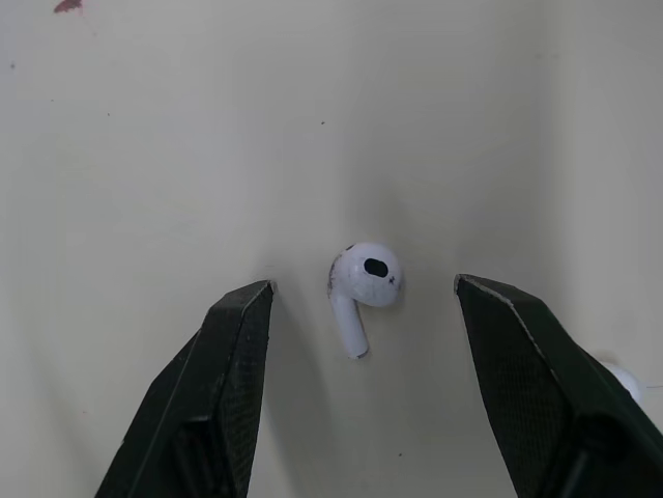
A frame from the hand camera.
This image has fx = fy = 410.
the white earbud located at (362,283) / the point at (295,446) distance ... 49 mm.
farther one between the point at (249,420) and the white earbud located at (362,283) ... The white earbud located at (362,283).
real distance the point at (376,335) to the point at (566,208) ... 57 mm.
